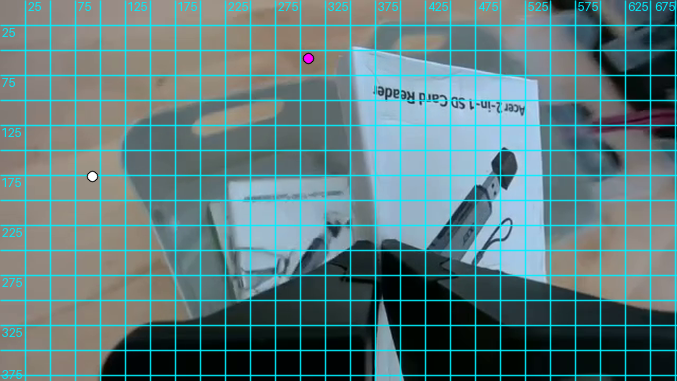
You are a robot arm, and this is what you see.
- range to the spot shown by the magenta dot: 0.32m.
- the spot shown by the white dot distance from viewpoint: 0.22m.
